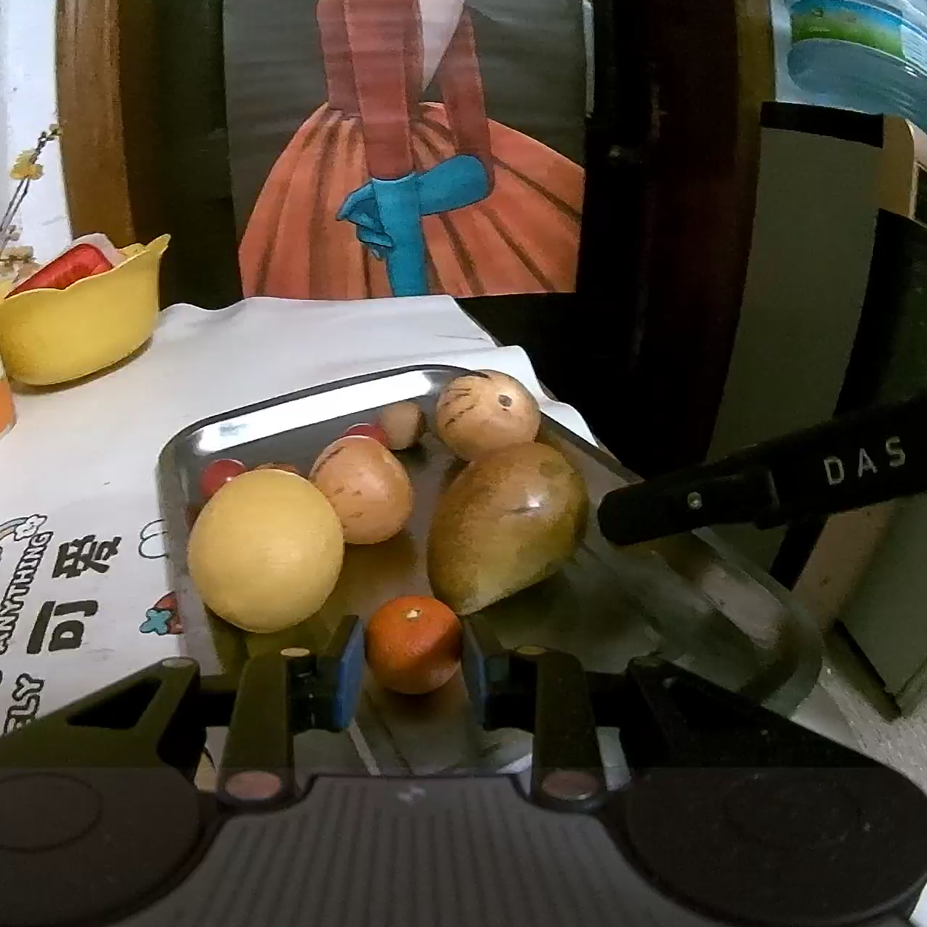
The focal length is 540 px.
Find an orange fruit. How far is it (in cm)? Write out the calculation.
Pixel: (413, 635)
Edges: (413, 596), (413, 694)
Apparent size = 694 - 596 = 98 px
Actual size ~ 3.0 cm
Depth = focal length * actual size / apparent size = 540 * 3.0 / 98 = 16.5 cm
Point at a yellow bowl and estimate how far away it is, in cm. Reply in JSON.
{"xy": [57, 336], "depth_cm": 36.4}
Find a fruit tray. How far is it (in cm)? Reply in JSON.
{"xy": [684, 598], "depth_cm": 19.3}
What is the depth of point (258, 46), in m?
0.557
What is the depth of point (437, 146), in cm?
72.0
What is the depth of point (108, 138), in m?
0.431
